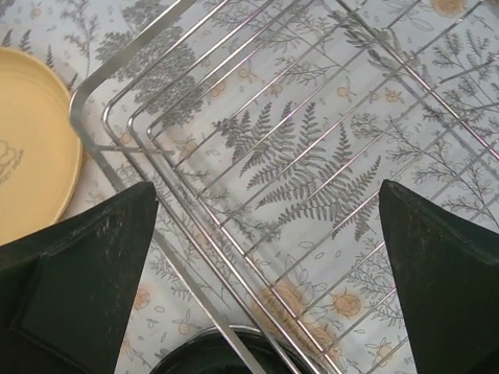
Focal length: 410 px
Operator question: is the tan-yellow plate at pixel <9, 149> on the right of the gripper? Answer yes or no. No.
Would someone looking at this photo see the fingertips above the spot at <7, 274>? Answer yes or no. Yes.
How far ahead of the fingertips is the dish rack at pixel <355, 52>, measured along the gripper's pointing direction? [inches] 8.1
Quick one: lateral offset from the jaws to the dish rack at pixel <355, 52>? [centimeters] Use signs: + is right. +7.4
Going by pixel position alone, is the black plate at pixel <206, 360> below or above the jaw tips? Below.
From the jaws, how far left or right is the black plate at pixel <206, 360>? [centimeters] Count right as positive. -4.5
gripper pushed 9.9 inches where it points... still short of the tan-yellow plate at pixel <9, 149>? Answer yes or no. No.
